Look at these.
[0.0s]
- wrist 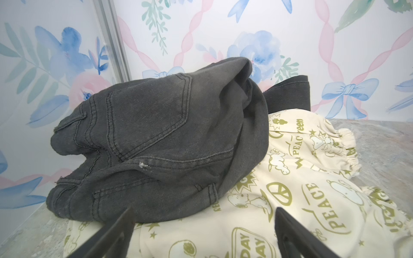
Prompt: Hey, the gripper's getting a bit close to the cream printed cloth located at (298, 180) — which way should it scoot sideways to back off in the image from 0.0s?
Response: left

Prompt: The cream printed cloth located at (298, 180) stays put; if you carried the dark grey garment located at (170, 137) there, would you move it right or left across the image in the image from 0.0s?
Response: right

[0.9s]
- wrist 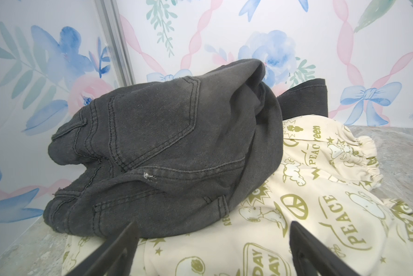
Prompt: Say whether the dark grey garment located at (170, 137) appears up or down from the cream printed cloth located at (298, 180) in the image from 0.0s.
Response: up

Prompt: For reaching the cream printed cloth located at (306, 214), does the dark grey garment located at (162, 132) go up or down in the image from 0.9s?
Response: down

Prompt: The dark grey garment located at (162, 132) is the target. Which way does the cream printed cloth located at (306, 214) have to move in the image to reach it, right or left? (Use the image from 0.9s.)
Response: left

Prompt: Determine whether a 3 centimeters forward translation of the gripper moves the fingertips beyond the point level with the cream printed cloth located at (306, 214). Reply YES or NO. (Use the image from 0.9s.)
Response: NO

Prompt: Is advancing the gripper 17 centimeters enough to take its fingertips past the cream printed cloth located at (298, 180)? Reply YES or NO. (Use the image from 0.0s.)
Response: YES

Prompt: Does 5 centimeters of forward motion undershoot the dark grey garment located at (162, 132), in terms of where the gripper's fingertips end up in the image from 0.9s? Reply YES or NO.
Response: YES

